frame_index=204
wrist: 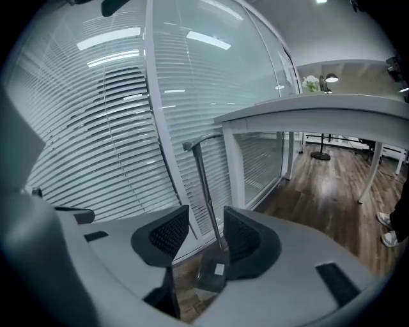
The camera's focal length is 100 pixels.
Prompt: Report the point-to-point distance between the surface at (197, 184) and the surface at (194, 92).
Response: Approximately 15.3 inches

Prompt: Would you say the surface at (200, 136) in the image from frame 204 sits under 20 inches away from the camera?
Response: Yep

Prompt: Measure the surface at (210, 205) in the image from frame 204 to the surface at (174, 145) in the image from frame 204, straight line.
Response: Approximately 9.4 inches

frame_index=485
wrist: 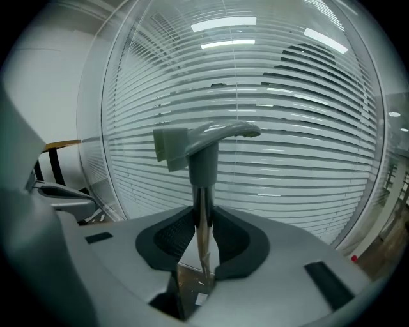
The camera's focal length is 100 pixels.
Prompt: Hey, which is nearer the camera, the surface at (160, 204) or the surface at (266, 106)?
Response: The surface at (266, 106)

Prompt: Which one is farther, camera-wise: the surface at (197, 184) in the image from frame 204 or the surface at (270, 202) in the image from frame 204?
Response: The surface at (270, 202) in the image from frame 204

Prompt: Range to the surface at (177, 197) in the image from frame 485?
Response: Approximately 9.7 inches

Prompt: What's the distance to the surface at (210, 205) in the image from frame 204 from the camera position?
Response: Approximately 11.0 inches

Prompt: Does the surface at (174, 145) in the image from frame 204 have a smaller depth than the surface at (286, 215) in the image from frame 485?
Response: Nope

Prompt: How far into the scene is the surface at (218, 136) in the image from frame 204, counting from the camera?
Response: Approximately 9.4 inches

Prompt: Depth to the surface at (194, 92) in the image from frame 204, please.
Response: Approximately 13.4 inches

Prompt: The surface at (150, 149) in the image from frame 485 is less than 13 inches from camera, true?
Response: Yep

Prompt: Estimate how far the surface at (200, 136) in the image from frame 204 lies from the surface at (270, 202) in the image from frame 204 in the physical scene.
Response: Approximately 33.8 inches

